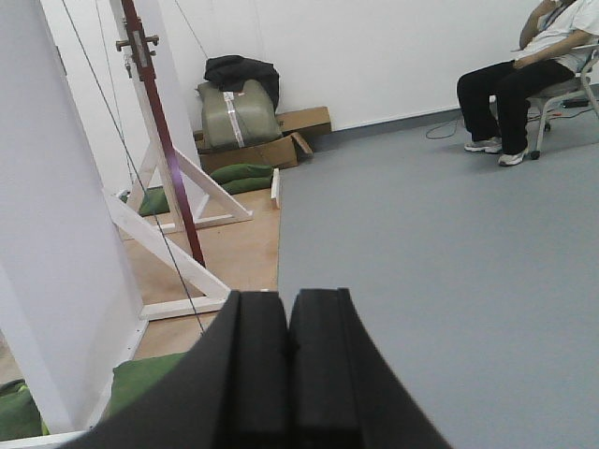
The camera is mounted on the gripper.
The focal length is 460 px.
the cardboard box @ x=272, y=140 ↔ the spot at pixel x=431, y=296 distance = 7.1 ft
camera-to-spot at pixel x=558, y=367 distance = 4.2 ft
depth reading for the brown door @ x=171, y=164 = 5.8 ft
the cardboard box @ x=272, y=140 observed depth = 11.8 ft
